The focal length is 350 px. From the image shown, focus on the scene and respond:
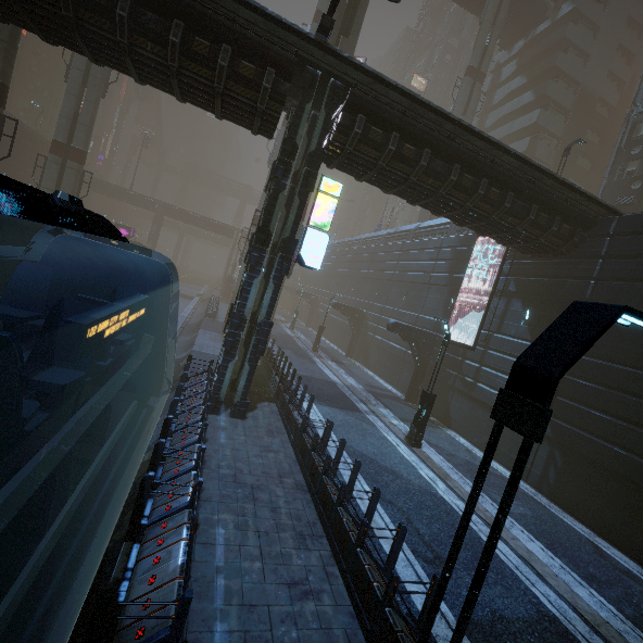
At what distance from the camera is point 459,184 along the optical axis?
13171mm

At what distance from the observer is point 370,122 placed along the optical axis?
11.9 metres

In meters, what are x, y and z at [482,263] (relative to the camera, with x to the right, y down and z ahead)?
(9.79, -3.51, 20.83)

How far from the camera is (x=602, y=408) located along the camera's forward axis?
12.8 meters

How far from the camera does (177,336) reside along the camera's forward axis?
84.4 ft

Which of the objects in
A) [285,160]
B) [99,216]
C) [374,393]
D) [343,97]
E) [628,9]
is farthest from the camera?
[628,9]

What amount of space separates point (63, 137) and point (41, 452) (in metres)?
33.2

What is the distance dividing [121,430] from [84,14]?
1144cm

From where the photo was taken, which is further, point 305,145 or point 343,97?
point 305,145

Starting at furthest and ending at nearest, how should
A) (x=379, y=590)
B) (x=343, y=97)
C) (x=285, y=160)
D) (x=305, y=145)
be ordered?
(x=305, y=145), (x=343, y=97), (x=285, y=160), (x=379, y=590)

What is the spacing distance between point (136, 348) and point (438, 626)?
759cm

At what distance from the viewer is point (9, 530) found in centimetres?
361

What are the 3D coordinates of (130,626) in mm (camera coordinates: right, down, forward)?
(-2393, 3836, 4431)

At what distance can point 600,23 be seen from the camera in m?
36.2

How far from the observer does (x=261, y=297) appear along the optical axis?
575 inches

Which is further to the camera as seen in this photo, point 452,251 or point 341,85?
point 452,251

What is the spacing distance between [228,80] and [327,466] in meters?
11.5

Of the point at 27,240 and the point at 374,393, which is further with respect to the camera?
the point at 374,393

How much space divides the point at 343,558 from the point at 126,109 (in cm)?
10010

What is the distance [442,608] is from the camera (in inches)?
264

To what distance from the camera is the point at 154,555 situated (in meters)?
5.46

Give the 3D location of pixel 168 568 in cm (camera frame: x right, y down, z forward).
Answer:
(-222, 360, 511)

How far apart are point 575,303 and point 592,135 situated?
51049mm
